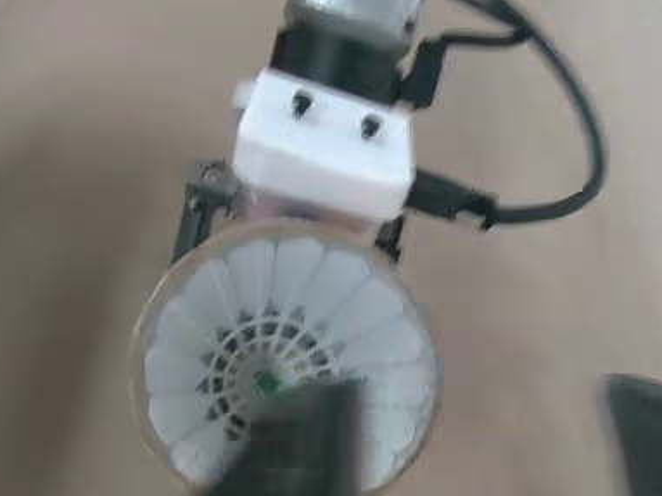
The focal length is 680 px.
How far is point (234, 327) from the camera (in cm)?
13.1
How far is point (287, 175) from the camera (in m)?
0.179
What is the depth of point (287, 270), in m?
0.134
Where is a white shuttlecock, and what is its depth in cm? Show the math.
Pixel: (275, 305)
Edges: (135, 349), (435, 359)
Size in pixels = √((435 - 135)² + (359 - 349)²) = 300 px
True size ≈ 6.3 cm
Distance = focal length × true size / size in pixels = 680 × 6.3 / 300 = 14.3 cm
